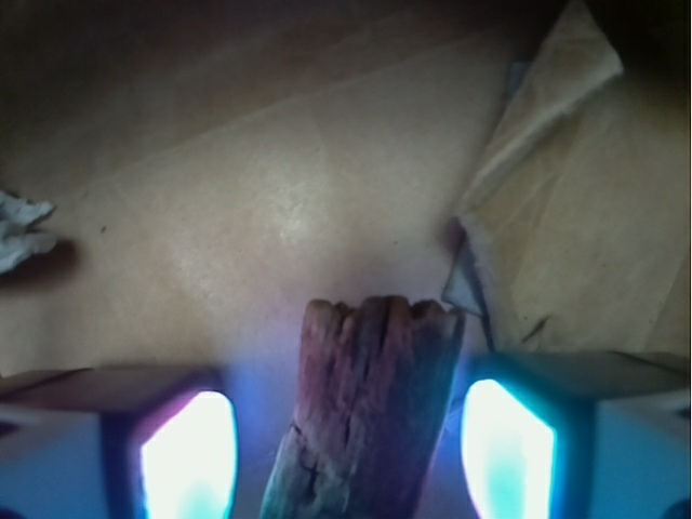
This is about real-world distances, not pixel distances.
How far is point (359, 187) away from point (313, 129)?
0.018m
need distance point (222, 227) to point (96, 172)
0.035m
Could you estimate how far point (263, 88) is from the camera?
0.087m
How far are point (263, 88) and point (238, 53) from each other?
0.011m
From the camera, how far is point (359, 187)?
0.086m
